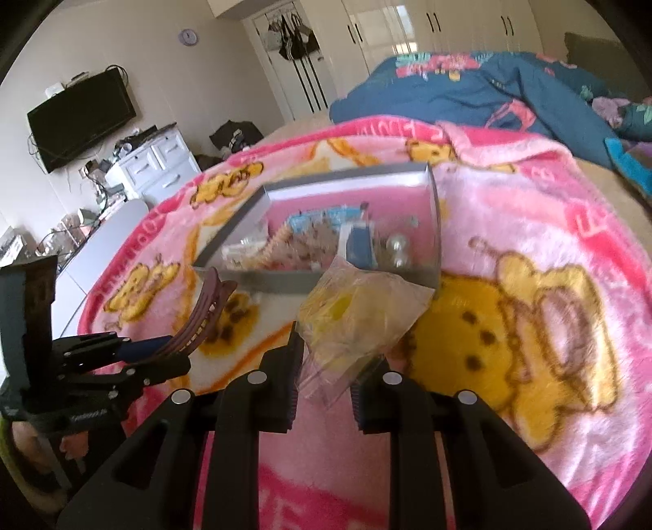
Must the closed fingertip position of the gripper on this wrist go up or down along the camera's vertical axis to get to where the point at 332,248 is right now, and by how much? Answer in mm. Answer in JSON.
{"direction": "up", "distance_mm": 58}

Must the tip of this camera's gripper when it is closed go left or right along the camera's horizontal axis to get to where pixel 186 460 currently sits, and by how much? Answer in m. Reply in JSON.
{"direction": "left", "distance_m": 0.039}

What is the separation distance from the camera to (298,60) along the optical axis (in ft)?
7.861

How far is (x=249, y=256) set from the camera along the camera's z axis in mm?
304

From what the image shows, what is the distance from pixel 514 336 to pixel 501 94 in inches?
22.08

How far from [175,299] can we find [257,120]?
2.958m

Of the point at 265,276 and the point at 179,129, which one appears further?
the point at 179,129

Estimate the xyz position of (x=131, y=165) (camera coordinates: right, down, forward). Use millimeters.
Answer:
(-1125, -598, 1049)

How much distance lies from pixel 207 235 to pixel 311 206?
0.706 feet

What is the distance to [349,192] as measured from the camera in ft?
1.306

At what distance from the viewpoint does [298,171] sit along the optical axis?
0.549 meters

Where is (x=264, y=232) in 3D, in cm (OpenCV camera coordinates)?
(-9.1, -5.5, 37.5)

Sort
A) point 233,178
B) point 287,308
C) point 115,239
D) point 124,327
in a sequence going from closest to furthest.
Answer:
1. point 287,308
2. point 124,327
3. point 233,178
4. point 115,239

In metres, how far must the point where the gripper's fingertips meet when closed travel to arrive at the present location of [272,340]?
0.115

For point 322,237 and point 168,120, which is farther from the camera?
point 168,120

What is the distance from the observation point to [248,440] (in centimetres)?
5.1

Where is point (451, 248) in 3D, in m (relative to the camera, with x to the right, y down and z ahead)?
(0.136, -0.021, 0.242)

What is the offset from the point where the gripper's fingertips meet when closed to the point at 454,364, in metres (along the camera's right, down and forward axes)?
(0.095, 0.035, 0.027)

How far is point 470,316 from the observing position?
0.592 feet

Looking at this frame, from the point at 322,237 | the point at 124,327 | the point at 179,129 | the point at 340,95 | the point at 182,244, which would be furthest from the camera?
the point at 340,95

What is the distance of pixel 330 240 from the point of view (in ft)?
0.910

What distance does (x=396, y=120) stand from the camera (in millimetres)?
460

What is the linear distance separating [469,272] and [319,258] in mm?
156

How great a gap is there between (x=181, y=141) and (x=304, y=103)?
2.170 meters

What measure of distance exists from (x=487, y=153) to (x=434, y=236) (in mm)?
247

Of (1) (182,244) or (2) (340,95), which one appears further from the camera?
(2) (340,95)

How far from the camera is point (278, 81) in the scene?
266.9 centimetres
